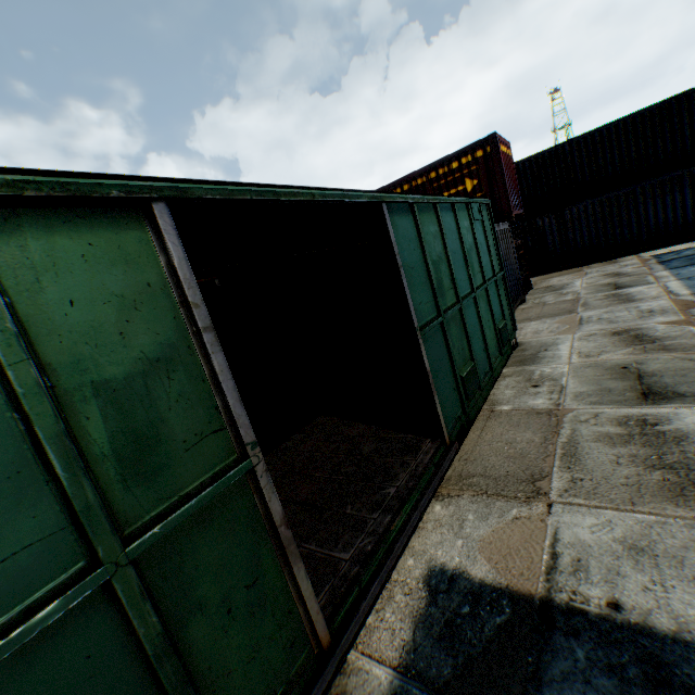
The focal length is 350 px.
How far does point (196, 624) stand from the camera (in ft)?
5.87

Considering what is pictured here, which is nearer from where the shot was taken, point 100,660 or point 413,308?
point 100,660

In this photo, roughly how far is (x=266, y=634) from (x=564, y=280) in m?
16.7

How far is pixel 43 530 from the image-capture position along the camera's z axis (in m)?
1.38

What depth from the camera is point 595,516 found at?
3191 millimetres

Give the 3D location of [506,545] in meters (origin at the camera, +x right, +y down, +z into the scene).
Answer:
(1.45, 1.81, 3.17)

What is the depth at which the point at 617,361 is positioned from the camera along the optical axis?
19.9 ft

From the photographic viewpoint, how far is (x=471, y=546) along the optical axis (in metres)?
3.28

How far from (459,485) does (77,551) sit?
3750 millimetres

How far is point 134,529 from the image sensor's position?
5.34 feet

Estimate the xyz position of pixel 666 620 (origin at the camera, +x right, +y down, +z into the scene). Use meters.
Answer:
(2.09, 1.79, 2.27)

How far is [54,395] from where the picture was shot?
1.46 meters

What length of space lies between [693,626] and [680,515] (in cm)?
104

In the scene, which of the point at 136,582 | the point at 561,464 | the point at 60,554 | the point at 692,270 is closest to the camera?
the point at 60,554

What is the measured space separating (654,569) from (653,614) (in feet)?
1.27

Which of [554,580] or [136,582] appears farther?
[554,580]

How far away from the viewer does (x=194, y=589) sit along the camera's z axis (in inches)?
71.2

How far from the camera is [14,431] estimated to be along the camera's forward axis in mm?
1354

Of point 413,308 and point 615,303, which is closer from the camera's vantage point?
point 413,308

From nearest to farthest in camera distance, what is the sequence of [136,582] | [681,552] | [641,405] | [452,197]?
[136,582] < [681,552] < [641,405] < [452,197]

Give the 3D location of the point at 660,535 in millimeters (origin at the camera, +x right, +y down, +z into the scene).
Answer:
(2551, 1534, 2830)

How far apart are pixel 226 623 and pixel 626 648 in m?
2.47

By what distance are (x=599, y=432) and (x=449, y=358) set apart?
2019 millimetres
